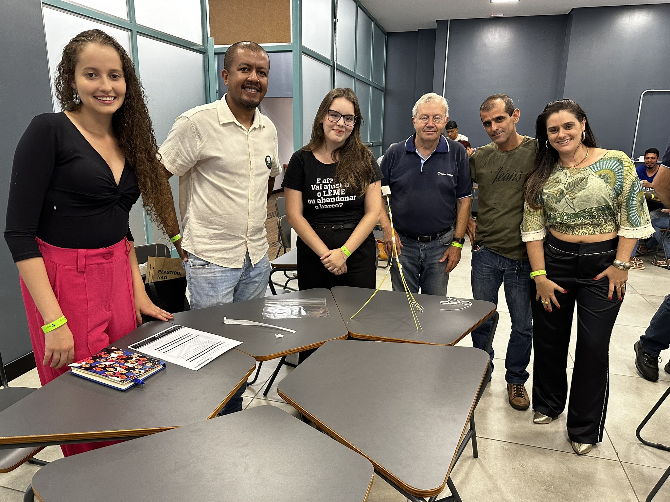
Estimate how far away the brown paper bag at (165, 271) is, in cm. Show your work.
Opposite edges: (146, 271), (185, 271)
Real size ~ 18.3 cm
Size in pixels = 185 - 146 = 39 px
Focal length ~ 430 px
Depth = focal length * real size / size in pixels = 430 * 18.3 / 39 = 201.8 cm
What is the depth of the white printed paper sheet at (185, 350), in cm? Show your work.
Opposite edges: (128, 348), (241, 342)
Real size ~ 37.5 cm
Size in pixels = sqrt((241 - 128)**2 + (348 - 342)**2) = 113 px
Depth = focal length * real size / size in pixels = 430 * 37.5 / 113 = 142.7 cm
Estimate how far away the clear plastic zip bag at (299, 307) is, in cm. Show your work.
Opposite edges: (263, 308), (327, 308)
Real size ~ 27.4 cm
Size in pixels = 327 - 263 = 64 px
Depth = focal length * real size / size in pixels = 430 * 27.4 / 64 = 184.1 cm
